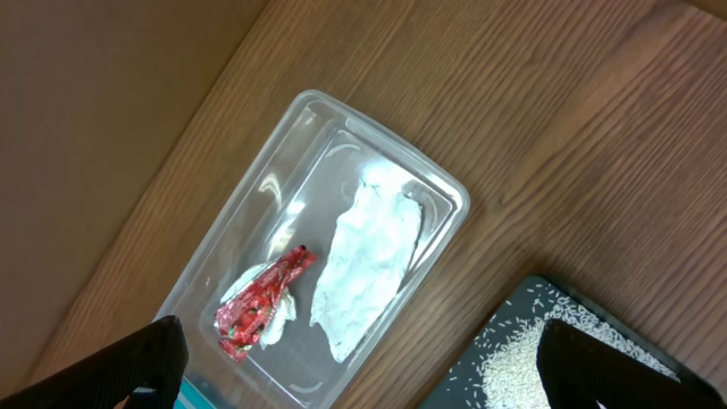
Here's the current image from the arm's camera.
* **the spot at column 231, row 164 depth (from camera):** 47 cm
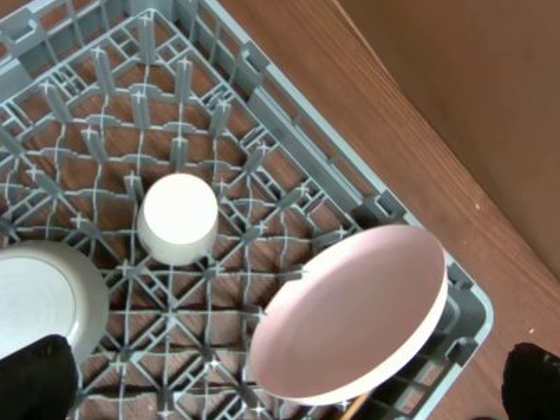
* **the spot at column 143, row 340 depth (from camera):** 42 cm
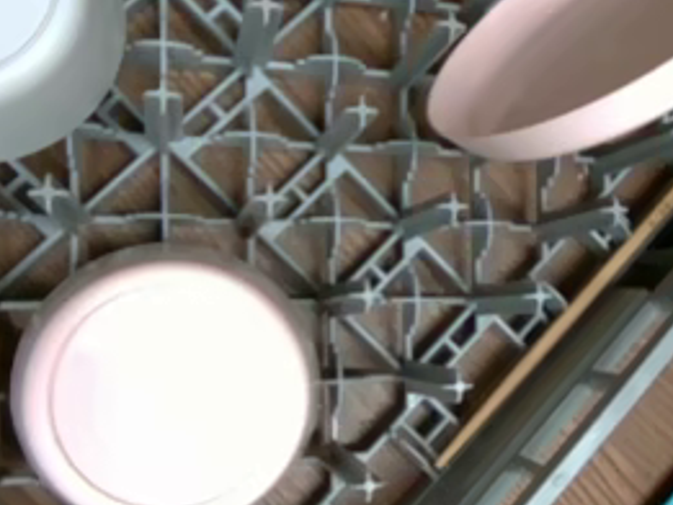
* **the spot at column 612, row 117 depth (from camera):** 27 cm
